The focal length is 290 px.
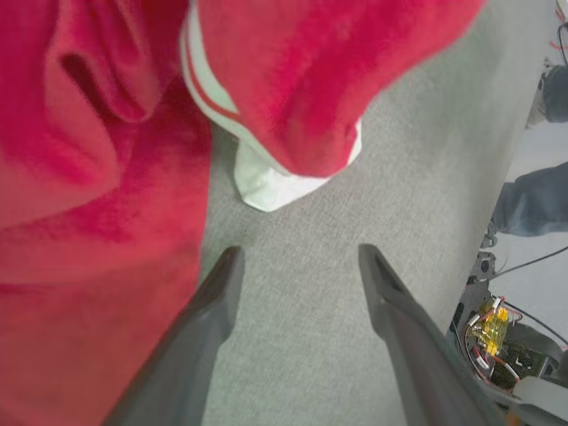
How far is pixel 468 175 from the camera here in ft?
0.792

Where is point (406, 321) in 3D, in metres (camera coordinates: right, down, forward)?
(0.030, 0.027, 0.071)

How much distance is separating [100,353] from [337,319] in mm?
127

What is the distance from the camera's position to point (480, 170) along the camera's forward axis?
24.9 centimetres

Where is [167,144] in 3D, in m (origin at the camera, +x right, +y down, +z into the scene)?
(-0.053, -0.031, 0.135)

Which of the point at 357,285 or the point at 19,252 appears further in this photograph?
the point at 357,285

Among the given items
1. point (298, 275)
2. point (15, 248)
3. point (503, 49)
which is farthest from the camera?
point (503, 49)

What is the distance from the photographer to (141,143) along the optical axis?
131mm

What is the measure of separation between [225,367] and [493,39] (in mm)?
340

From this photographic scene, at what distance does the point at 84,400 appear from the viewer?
13.0 centimetres

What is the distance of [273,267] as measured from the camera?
0.165 m

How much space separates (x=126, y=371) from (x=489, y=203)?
1.002 ft

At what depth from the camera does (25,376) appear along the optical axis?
0.122 metres

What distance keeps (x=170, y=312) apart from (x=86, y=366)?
0.130ft

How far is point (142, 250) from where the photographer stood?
0.135 meters

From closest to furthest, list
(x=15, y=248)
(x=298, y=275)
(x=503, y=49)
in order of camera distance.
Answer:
1. (x=15, y=248)
2. (x=298, y=275)
3. (x=503, y=49)

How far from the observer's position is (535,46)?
0.895 feet

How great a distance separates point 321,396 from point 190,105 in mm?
188

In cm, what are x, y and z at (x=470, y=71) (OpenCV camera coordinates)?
(16.1, -12.2, 23.2)

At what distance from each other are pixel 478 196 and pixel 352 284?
0.159m

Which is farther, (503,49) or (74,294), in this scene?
(503,49)

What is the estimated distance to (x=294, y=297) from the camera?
0.561ft
